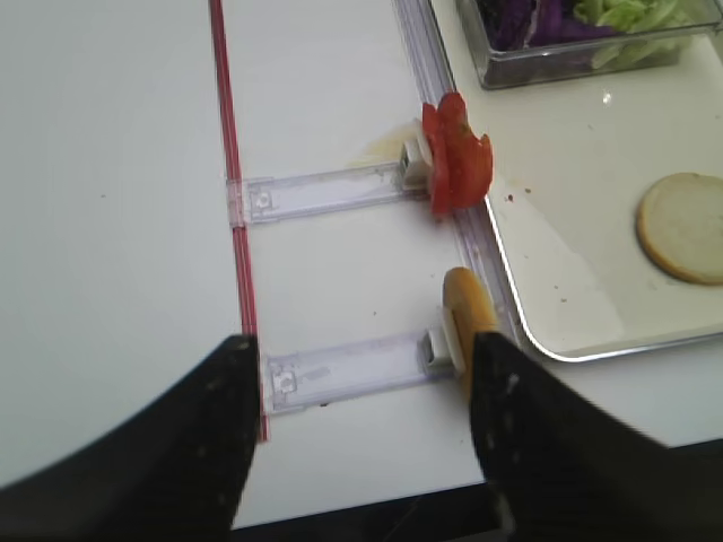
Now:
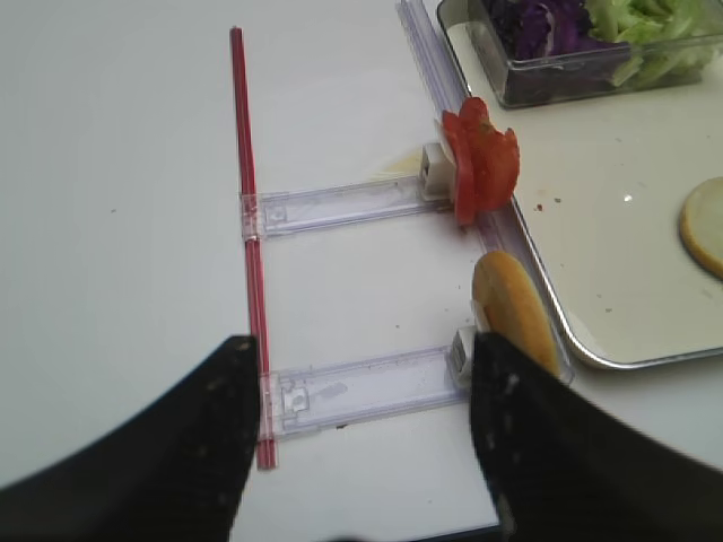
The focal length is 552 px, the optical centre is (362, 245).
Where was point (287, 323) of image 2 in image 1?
[275, 310]
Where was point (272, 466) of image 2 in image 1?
[265, 440]
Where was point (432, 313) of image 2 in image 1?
[406, 301]
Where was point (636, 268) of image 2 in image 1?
[592, 260]
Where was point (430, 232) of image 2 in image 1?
[408, 220]
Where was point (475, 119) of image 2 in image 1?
[453, 117]
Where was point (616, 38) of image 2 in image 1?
[599, 19]
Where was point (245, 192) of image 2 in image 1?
[231, 177]
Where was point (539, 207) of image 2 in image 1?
[510, 197]
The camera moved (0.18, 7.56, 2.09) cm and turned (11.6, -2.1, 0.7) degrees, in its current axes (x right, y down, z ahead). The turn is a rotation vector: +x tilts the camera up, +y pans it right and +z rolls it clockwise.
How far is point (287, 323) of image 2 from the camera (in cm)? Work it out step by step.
Match in image 1: (275, 310)
Lens distortion: small
Without the rotation = (275, 310) rotated by (-11.6, 2.1, -0.7) degrees = (294, 428)
Parallax in y = 428 - 323 = 105 px
Pixels from centre = 428 - 245 = 183 px
Depth = (focal length × move down - pixels from centre × move ahead) / parallax = (552 × 7.56 - 183 × 2.09) / 105 = (4173.12 - 382.47) / 105 = 3790.65 / 105 = 36.1 cm
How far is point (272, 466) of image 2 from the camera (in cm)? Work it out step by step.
Match in image 1: (265, 440)
Lens distortion: small
Without the rotation = (265, 440) rotated by (-11.6, 2.1, -0.7) degrees = (280, 577)
Parallax in y = 577 - 466 = 111 px
Pixels from centre = 577 - 245 = 332 px
Depth = (focal length × move down - pixels from centre × move ahead) / parallax = (552 × 7.56 - 332 × 2.09) / 111 = (4173.12 - 693.88) / 111 = 3479.24 / 111 = 31.3 cm
